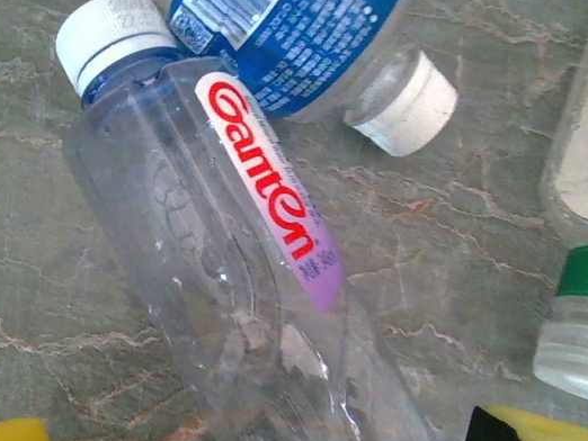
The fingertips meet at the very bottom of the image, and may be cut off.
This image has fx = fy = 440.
What left-right and up-down translation of the end effector aligns it with the blue-labelled bottle at (290,41), leaving depth alone? [centimeters] A rough figure will do.
Right by 1 centimeter, then up by 7 centimeters
Moving forward 7.1 centimeters along where it's aimed, does the hand stay short of the green-capped bottle at (582,333)? (yes/no)
No
Suppose you drive the end effector forward by 11 centimeters. Would you still come up short of the blue-labelled bottle at (290,41)? (yes/no)
No
The green-capped bottle at (582,333), left of the hand or right of it?
Right
